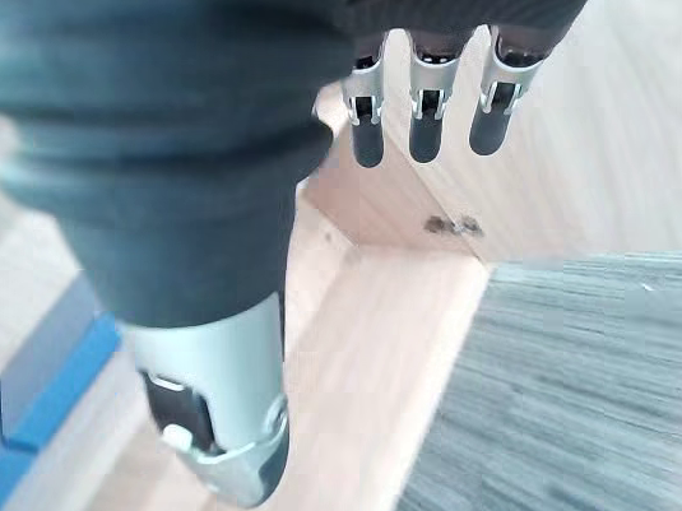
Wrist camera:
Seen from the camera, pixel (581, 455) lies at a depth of 18.4 inches.
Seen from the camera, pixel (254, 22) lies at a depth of 2.2 inches.
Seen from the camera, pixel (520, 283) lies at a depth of 26.2 inches.
